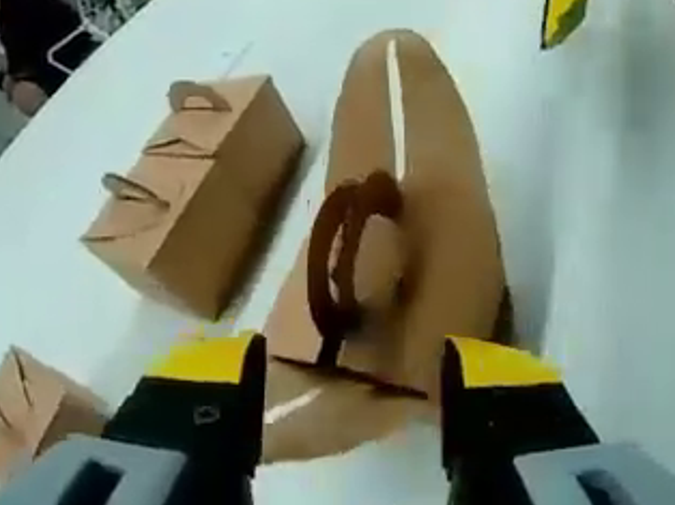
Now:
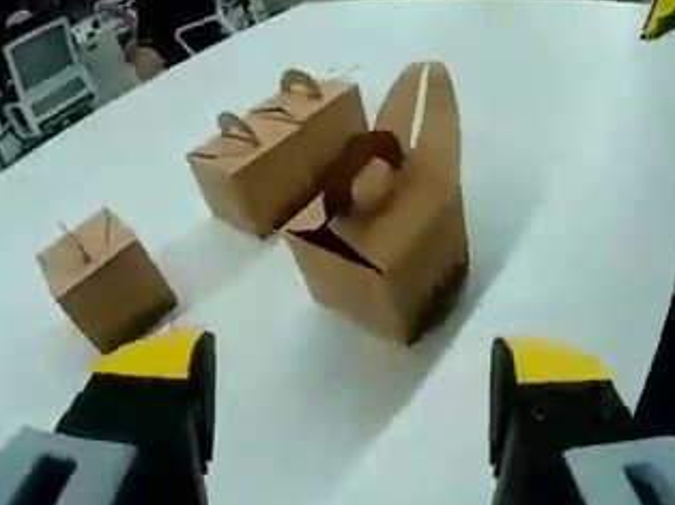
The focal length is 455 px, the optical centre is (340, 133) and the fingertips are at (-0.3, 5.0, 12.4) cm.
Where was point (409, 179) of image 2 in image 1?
[425, 233]
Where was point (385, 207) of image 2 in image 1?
[409, 290]
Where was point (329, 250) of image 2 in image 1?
[349, 382]
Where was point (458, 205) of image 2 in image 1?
[498, 247]
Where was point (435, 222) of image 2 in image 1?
[485, 296]
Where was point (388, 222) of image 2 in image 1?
[420, 313]
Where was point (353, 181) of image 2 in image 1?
[353, 267]
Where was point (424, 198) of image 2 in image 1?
[459, 262]
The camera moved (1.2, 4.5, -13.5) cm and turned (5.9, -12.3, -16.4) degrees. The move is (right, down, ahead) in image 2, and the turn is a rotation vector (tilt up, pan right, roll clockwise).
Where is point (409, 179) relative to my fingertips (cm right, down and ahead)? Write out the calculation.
Same point in image 1: (425, 233)
Lens distortion: small
Without the rotation = (425, 233) rotated by (-5.9, 12.3, 16.4) degrees = (492, 327)
Shift in y = 327 - 179 = 148 px
Pixels from centre = 327 - 133 = 194 px
Depth = (focal length * move down - pixels from centre * move ahead) / shift = (455 * 4.5 - 194 * (-13.5)) / 148 = (2047.5 - (-2619)) / 148 = 4666.5 / 148 = 31.5 cm
Right of the camera ~ 4.9 cm
Down from the camera ~ 3.3 cm
From the fingertips = (right, down, depth) - fingertips = (4.9, 3.3, 31.5) - (-0.3, 5.0, 12.4) = (5.2, -1.7, 19.1) cm
Is that point where the fingertips would close? no
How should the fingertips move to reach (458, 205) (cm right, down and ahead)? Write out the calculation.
Same point in image 1: (498, 247)
Lens distortion: small
Without the rotation = (498, 247) rotated by (-5.9, 12.3, 16.4) degrees = (572, 374)
Shift in y = 374 - 205 = 169 px
Pixels from centre = 374 - 133 = 241 px
Depth = (focal length * move down - pixels from centre * move ahead) / shift = (455 * 4.5 - 241 * (-13.5)) / 169 = (2047.5 - (-3253.5)) / 169 = 5301 / 169 = 31.4 cm
Right of the camera ~ 8.5 cm
Down from the camera ~ 5.1 cm
From the fingertips = (right, down, depth) - fingertips = (8.5, 5.1, 31.4) - (-0.3, 5.0, 12.4) = (8.8, 0.1, 19.0) cm
Is that point where the fingertips would close? no
